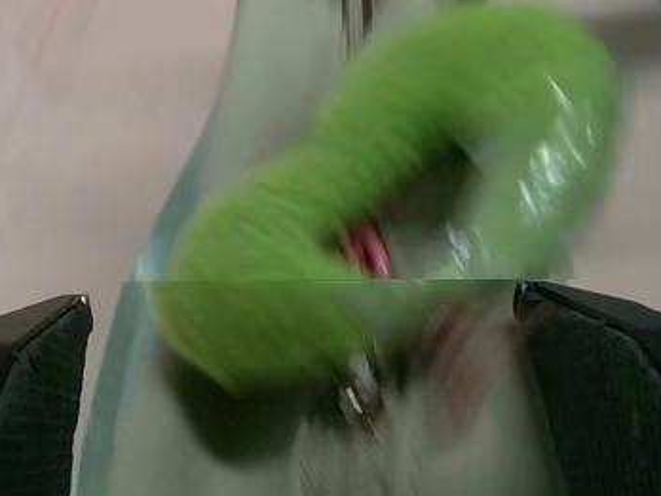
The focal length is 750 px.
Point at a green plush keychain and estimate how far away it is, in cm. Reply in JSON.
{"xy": [502, 82], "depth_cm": 10.6}
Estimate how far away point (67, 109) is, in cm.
45.5
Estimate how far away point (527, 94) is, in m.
0.104
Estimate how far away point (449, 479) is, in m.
0.100
